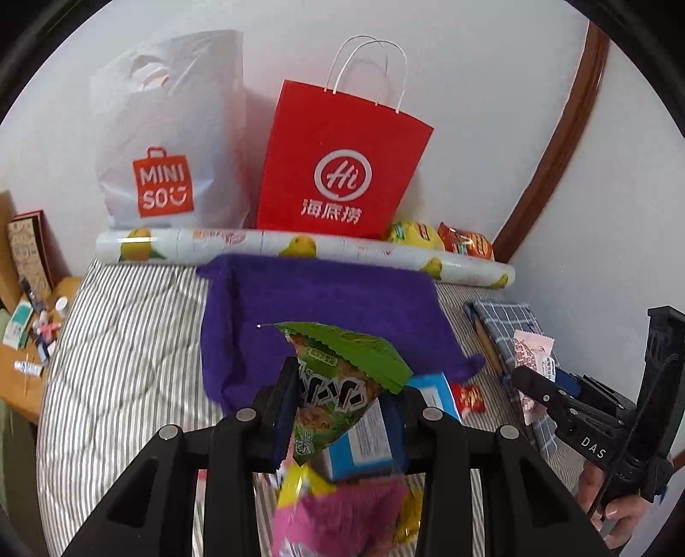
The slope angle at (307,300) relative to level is 2 degrees.
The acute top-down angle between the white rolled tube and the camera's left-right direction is 13 degrees.
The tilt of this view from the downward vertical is 51 degrees.
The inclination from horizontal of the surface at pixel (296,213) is 90 degrees.
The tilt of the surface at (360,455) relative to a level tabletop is 4 degrees.
